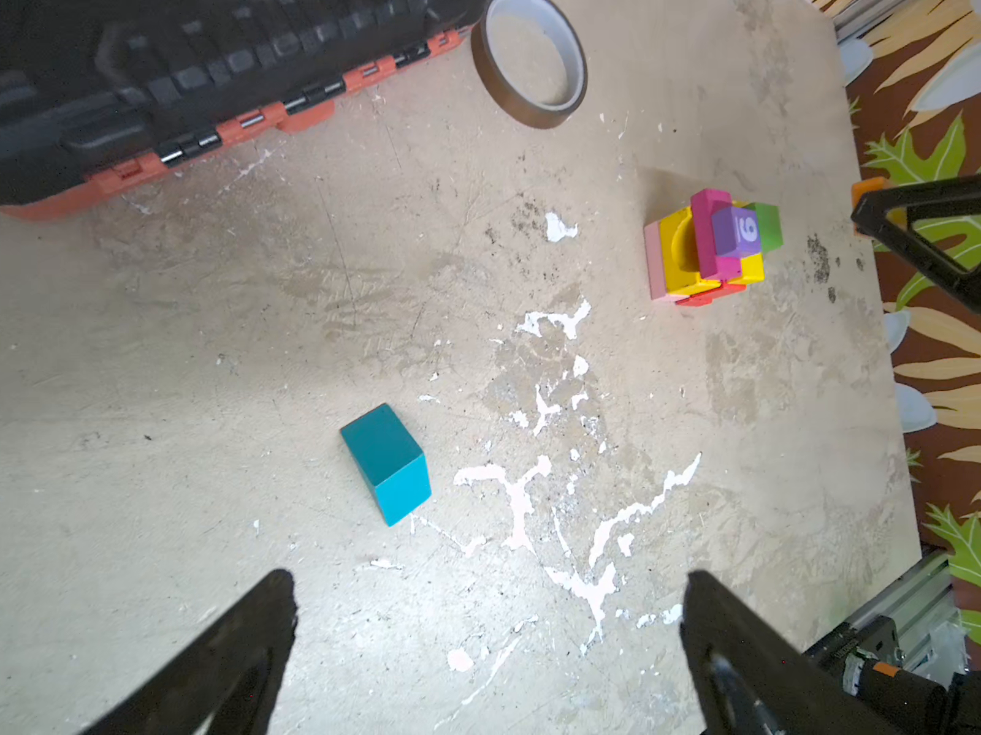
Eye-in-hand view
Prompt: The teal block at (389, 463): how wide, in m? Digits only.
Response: 0.030

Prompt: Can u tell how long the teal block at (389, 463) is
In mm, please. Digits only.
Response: 57

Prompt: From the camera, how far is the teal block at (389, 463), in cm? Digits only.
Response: 21.1

